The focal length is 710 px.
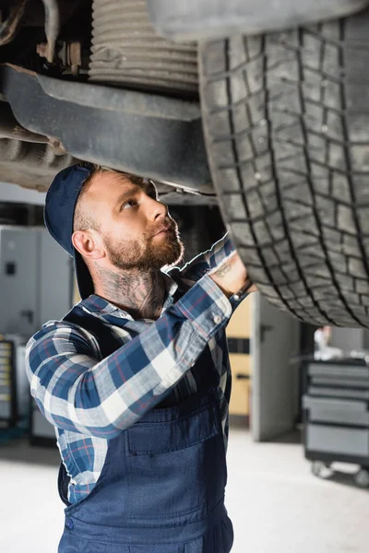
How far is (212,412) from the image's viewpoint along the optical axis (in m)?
1.21

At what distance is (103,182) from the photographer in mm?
1221

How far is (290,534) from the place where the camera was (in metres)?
3.01

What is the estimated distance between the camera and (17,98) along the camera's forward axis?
1.08m

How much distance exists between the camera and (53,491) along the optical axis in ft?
11.9

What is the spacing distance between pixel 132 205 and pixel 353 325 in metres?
0.46

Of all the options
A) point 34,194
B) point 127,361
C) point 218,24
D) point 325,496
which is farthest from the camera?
point 325,496

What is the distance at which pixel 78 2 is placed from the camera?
41.9 inches

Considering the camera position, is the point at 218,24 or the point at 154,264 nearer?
the point at 218,24

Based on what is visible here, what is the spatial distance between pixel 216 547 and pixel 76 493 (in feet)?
0.82

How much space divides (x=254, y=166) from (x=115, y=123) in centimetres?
26

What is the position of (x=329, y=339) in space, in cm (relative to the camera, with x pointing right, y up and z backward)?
(96, -42, -475)

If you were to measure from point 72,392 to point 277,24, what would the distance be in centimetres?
55

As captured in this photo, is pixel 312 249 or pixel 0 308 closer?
pixel 312 249

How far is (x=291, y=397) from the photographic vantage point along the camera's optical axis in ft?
17.6

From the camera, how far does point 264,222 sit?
0.75m

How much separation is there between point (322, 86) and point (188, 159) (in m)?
0.25

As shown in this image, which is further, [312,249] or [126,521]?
[126,521]

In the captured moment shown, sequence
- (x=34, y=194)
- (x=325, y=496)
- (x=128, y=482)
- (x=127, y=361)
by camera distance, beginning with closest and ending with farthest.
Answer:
1. (x=127, y=361)
2. (x=128, y=482)
3. (x=34, y=194)
4. (x=325, y=496)

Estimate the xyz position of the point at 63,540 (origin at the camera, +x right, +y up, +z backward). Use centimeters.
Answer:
(-21, -45, -121)

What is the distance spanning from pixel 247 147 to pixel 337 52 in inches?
5.0

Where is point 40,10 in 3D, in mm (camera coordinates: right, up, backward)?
(-237, 436, -1172)

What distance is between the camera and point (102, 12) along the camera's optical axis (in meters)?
0.95
